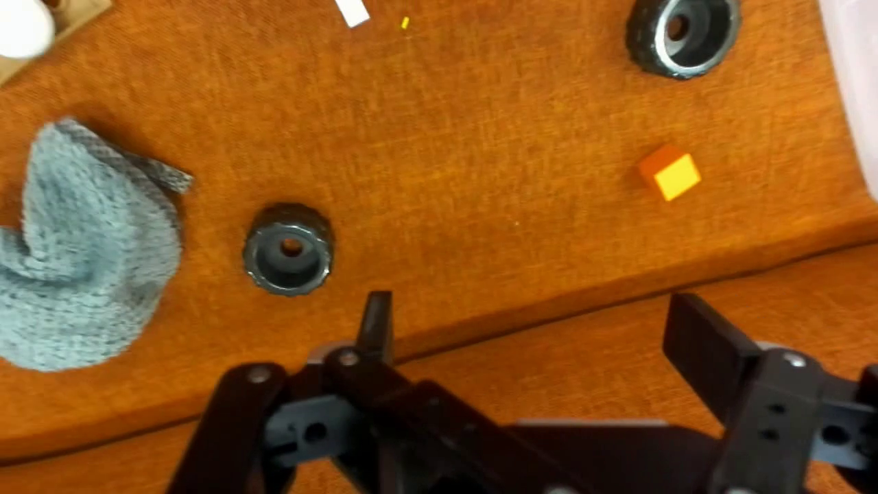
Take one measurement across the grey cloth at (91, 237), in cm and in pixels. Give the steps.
Actual size ≈ 14.3 cm
Opposite edges: (41, 371), (124, 154)
Size in the image = √((124 − 41)² + (371 − 154)²) = 232 px
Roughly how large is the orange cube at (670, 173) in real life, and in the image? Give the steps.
Actual size ≈ 3.7 cm
Opposite edges: (655, 150), (684, 193)
Size in the image = √((684 − 655)² + (193 − 150)²) = 52 px
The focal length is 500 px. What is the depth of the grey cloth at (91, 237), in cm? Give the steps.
Distance = focal length × actual size ÷ size in the image = 500 × 14.3 ÷ 232 = 30.8 cm
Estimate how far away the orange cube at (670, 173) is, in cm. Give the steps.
Distance = focal length × actual size ÷ size in the image = 500 × 3.7 ÷ 52 = 35.6 cm
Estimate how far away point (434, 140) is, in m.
0.334
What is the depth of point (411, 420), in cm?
8.8
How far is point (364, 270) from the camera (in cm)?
36.9
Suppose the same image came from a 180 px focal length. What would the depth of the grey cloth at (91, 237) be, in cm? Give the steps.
Distance = focal length × actual size ÷ size in the image = 180 × 14.3 ÷ 232 = 11.1 cm
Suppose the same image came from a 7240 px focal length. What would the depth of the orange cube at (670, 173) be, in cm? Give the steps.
Distance = focal length × actual size ÷ size in the image = 7240 × 3.7 ÷ 52 = 515.2 cm
